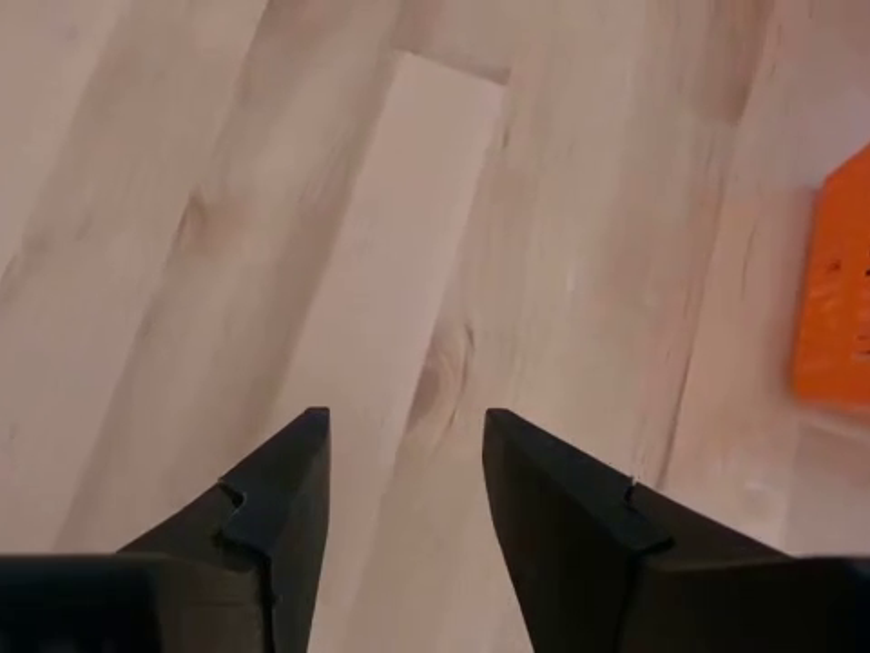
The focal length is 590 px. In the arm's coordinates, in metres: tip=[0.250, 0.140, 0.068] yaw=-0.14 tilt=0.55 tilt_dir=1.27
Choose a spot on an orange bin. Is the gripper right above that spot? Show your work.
Orange bin: pixel (867, 347)
Where the gripper would land: (365, 436)
Gap right in the image ≈ 0.149 m
Gap up in the image ≈ 0.027 m
Image right, in the arm's axes = (cos(yaw), sin(yaw)) = (cos(-0.14), sin(-0.14)) = (0.990, -0.140)
Image up, in the arm's axes = (-sin(yaw), cos(yaw)) = (0.140, 0.990)
Move = gap right * image right + gap up * image up = 0.149 * (0.990, -0.140) + 0.027 * (0.140, 0.990) = (0.151, 0.006) m
Target = tip + move = (0.250, 0.140) + (0.151, 0.006) = (0.401, 0.146) m
Length of the move = sqrt(0.151^2 + 0.006^2) = 0.151 m
Lined up (within 0.02 m)? 0.151 >= 0.02, so no
